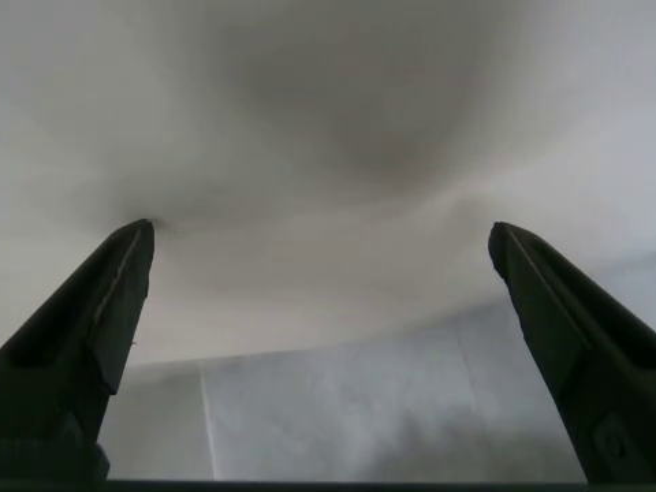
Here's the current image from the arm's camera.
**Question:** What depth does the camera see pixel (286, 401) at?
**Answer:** 84.3 cm

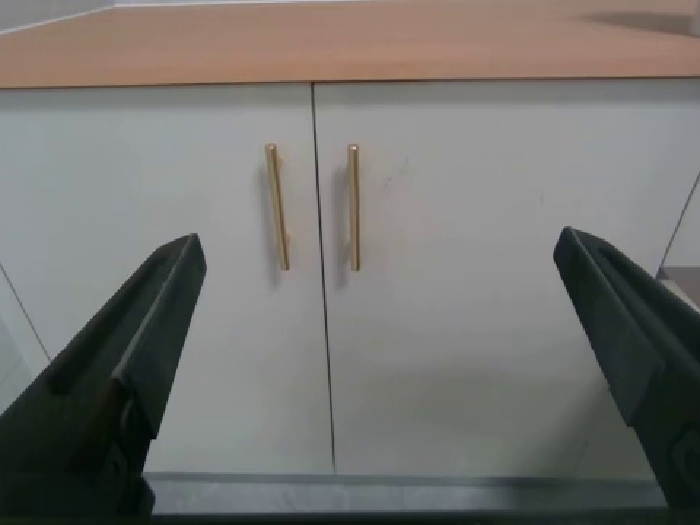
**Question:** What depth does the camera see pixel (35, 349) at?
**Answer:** 64.2 cm

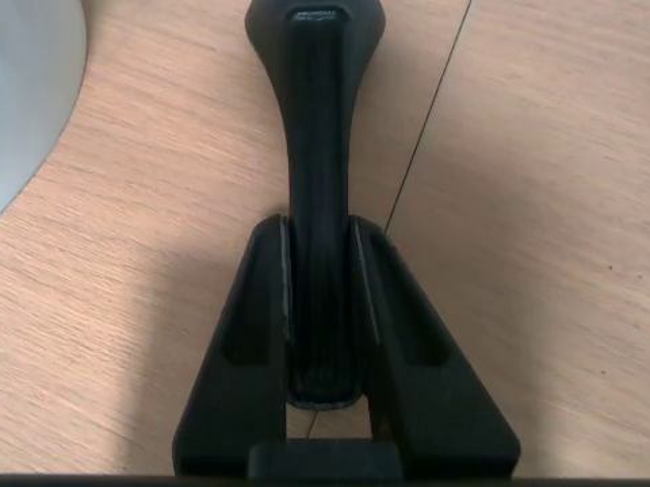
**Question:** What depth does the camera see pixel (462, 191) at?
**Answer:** 15.2 cm

